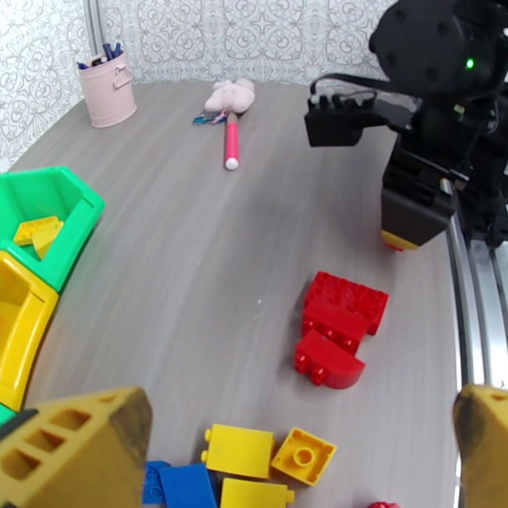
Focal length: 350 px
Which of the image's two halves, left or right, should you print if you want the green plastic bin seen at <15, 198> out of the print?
Right.
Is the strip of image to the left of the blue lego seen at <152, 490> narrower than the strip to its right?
Yes.
